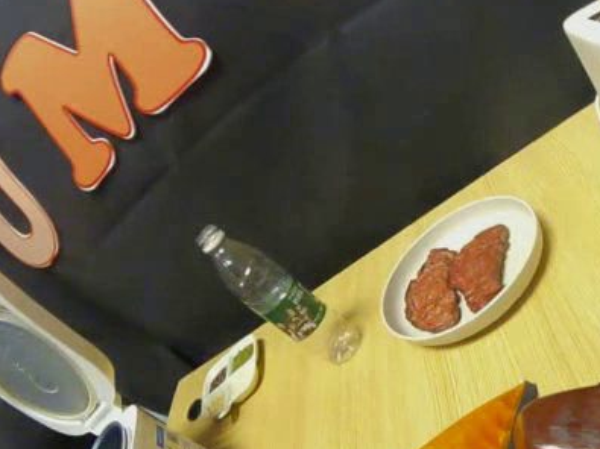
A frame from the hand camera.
At what distance from the camera does the spot at pixel (x=544, y=187) appear? (Unit: centimeters) -> About 49.8 centimetres.
ok so the spot at pixel (x=266, y=267) and the spot at pixel (x=477, y=348), which one is further away from the camera in this shot -> The spot at pixel (x=266, y=267).
In this picture, how far from the camera is the spot at pixel (x=307, y=73)? (Unit: centimeters) -> About 66.7 centimetres.
Which one is deeper in the image, the spot at pixel (x=312, y=38) or the spot at pixel (x=503, y=255)? -> The spot at pixel (x=312, y=38).
Between the spot at pixel (x=307, y=73) and the spot at pixel (x=530, y=292), how far is it? (Unit: centimeters) -> About 45.7 centimetres.
Could you tell me how far apart the spot at pixel (x=544, y=187) and the spot at pixel (x=312, y=38) really are? (Unit: centimeters) -> About 39.0 centimetres.
If I'm looking through this camera, how far away is the spot at pixel (x=530, y=292)? (Unit: centimeters) -> About 38.9 centimetres.
